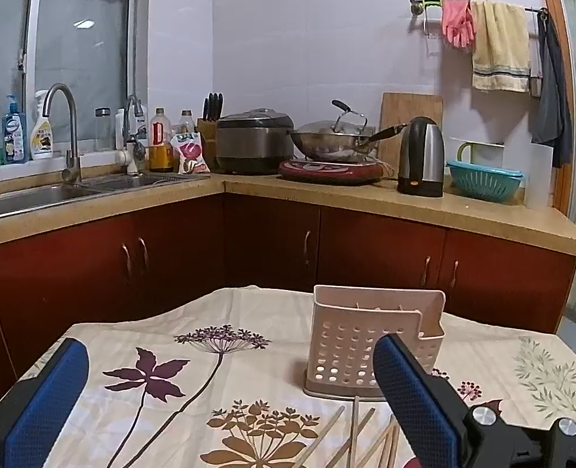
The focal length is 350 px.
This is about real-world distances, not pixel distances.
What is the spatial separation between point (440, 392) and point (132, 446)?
1.280 feet

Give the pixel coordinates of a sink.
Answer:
(43,195)

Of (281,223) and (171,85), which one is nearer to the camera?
(281,223)

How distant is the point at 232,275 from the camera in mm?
1234

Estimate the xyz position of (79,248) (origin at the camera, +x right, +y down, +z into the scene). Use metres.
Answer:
(-0.492, 0.034, 0.732)

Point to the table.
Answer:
(135, 373)

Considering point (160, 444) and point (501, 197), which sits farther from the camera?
point (501, 197)

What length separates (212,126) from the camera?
4.599ft

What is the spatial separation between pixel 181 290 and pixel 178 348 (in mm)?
542

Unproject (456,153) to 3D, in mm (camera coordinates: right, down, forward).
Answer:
(593, -275, 1103)

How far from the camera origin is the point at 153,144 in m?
1.341

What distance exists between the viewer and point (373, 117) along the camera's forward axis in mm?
1406

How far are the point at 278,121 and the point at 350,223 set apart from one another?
0.548 metres

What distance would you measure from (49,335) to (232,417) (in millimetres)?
572

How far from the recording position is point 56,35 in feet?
3.687

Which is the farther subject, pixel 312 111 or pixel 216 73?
pixel 216 73

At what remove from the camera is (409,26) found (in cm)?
121.6

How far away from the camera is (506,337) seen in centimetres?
60.6

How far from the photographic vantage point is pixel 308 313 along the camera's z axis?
72.6 cm
